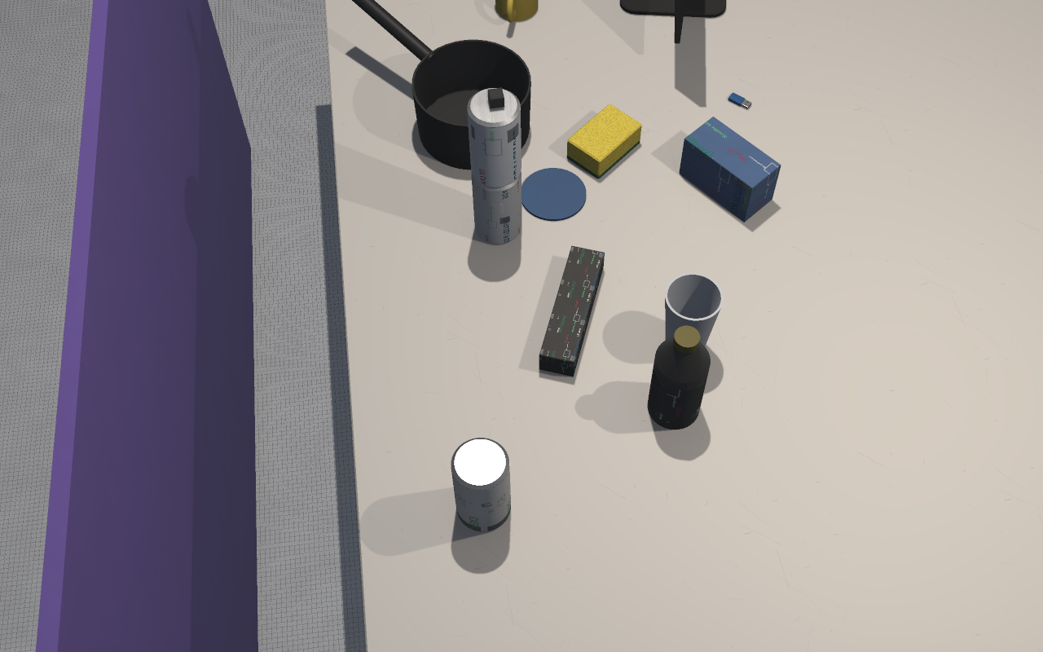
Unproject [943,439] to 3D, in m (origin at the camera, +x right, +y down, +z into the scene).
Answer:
(0.526, 0.142, 1.506)

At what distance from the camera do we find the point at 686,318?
1.471 metres

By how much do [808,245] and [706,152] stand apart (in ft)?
0.626

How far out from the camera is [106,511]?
1.323 metres

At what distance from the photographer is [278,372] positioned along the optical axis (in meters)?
2.449

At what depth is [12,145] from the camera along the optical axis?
9.154ft

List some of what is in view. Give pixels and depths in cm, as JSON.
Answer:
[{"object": "box", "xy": [728, 169], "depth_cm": 165.0}]

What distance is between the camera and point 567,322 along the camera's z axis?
1562 millimetres

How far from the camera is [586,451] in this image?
4.923 ft

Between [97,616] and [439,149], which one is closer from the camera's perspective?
[97,616]

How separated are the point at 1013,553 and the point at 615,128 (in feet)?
2.546

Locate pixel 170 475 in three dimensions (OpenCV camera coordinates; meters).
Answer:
(-0.475, 0.203, 1.638)

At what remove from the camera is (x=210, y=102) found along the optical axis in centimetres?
230.4

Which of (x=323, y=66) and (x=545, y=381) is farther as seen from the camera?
(x=323, y=66)

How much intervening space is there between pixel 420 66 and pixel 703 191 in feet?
1.457

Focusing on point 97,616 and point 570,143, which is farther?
point 570,143

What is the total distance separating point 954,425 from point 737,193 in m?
0.420

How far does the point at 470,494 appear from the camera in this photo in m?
1.356
